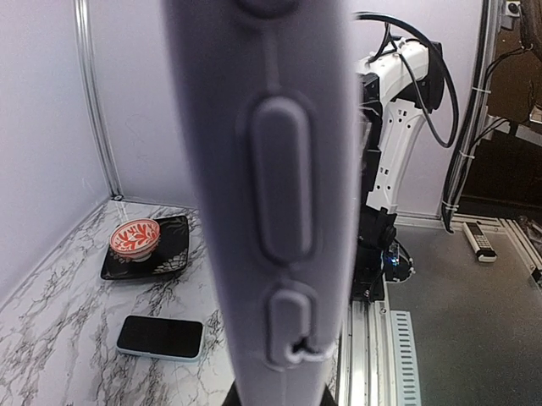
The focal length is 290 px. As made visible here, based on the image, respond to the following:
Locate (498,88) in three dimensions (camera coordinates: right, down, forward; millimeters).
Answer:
(504, -273, 474)

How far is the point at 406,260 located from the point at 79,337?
676 mm

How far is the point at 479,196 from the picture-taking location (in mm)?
2107

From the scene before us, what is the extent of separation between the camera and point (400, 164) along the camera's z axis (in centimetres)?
44.7

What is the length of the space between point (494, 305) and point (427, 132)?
1.367 feet

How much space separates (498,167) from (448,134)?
2015mm

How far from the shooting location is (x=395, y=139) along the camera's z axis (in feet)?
1.448

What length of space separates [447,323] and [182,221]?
0.612 metres

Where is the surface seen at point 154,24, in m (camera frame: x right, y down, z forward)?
(-0.308, -0.467, 0.575)

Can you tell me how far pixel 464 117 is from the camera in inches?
21.56

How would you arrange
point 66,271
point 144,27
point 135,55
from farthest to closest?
1. point 135,55
2. point 144,27
3. point 66,271

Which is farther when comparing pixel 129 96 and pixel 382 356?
pixel 129 96

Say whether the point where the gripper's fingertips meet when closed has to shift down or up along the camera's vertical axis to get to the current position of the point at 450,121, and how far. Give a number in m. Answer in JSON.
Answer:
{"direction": "up", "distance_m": 0.257}

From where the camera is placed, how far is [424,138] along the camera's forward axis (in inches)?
23.71

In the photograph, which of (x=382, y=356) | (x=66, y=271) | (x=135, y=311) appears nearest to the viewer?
(x=382, y=356)

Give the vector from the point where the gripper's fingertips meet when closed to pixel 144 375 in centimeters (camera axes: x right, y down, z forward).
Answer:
(-20.4, 20.5, 26.4)

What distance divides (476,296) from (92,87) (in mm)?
1113

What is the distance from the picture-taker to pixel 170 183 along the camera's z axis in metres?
0.817

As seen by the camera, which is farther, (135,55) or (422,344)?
(135,55)

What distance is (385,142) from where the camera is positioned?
45.0cm

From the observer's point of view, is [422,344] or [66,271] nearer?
[422,344]

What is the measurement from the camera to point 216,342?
0.418 metres

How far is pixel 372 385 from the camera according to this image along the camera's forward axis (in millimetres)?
349

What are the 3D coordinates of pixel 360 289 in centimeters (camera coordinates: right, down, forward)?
(15.4, 14.9, 49.7)

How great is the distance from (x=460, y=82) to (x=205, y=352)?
2.428 feet

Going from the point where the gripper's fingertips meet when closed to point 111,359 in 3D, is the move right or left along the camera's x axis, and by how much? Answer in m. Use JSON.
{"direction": "left", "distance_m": 0.272}

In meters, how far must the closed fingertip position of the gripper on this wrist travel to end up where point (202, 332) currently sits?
0.380
